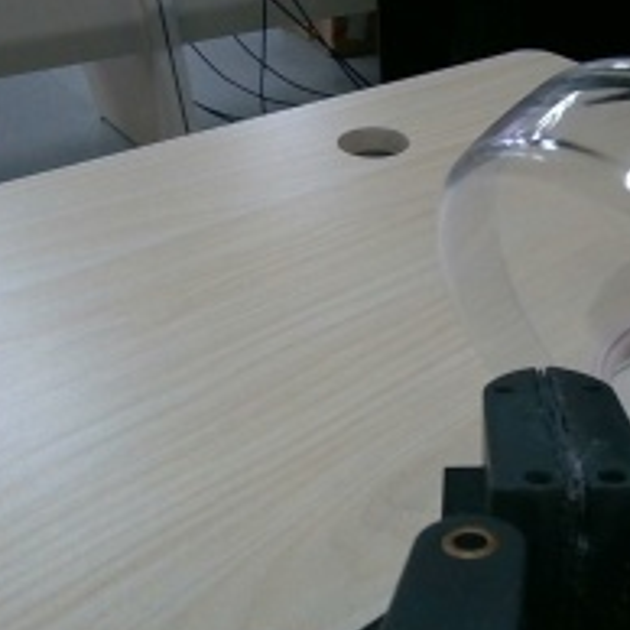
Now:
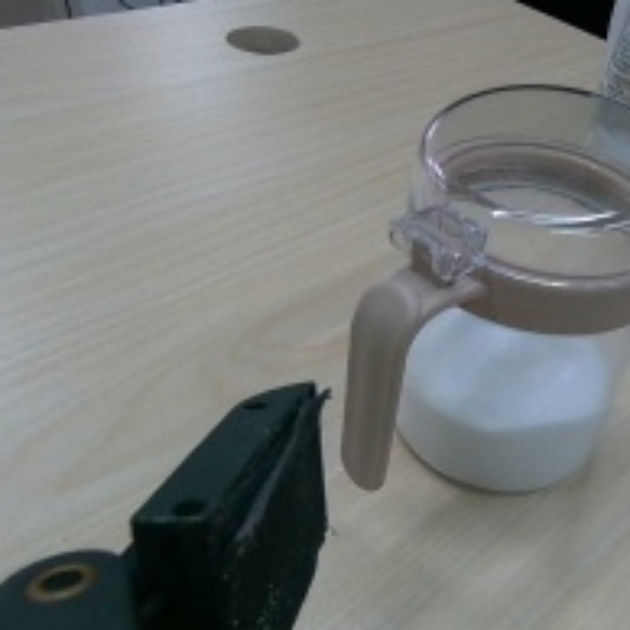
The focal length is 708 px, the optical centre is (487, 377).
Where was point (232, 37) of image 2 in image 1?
[343, 141]
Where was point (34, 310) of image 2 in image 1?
[166, 468]
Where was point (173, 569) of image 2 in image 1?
on the gripper
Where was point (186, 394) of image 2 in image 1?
[320, 567]
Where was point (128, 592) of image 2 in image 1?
on the gripper
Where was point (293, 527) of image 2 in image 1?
on the gripper
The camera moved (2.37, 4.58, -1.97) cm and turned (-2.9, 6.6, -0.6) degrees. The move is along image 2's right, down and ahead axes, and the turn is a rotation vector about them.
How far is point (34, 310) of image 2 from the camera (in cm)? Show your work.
Match in image 1: (166, 468)
Lens distortion: small
Corrected for the turn = (166, 468) rotated by (2.9, -6.6, 0.6) degrees = (63, 432)
Shift in y = 432 - 310 = 122 px
Pixels from centre = 432 - 377 = 55 px
Depth = (focal length * move down - pixels from centre * move ahead) / shift = (708 * 4.58 - 55 * (-1.97)) / 122 = (3242.64 - (-108.35)) / 122 = 3350.99 / 122 = 27.5 cm
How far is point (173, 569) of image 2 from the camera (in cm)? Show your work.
Match in image 1: it moves with the camera, so can't triangulate
Depth ≈ 6.7 cm
